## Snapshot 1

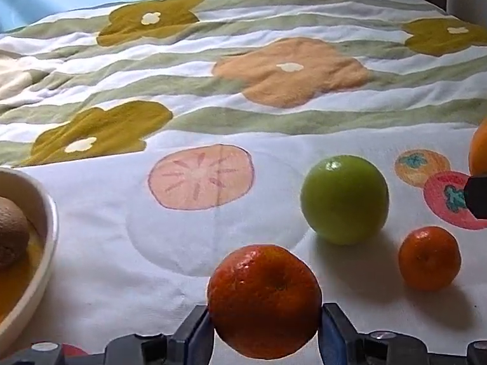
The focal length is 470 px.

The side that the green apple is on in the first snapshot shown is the right.
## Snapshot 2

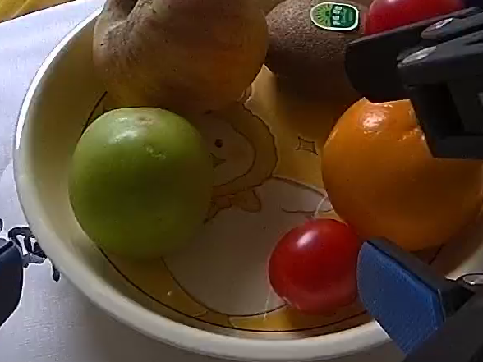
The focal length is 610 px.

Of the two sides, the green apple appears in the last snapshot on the left.
